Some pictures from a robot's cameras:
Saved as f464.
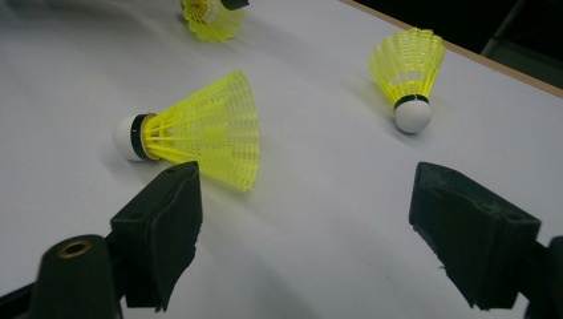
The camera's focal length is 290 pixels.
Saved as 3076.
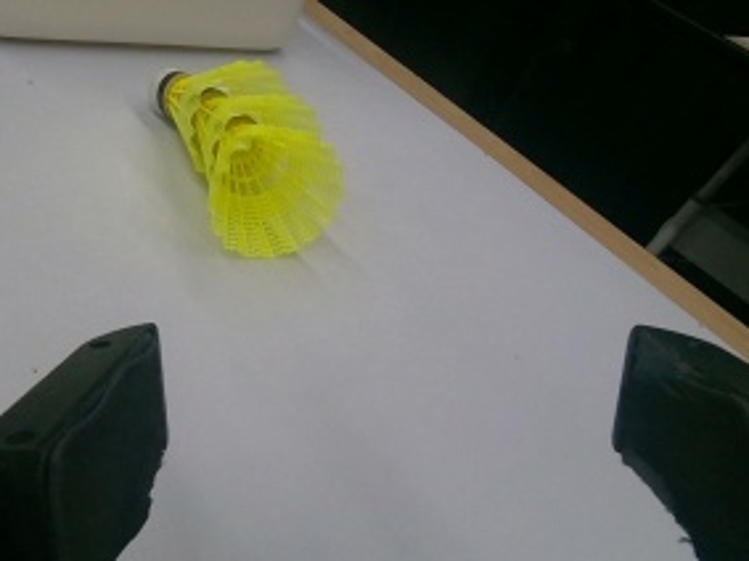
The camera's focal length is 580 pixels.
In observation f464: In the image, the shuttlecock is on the right.
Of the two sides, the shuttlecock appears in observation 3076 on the left.
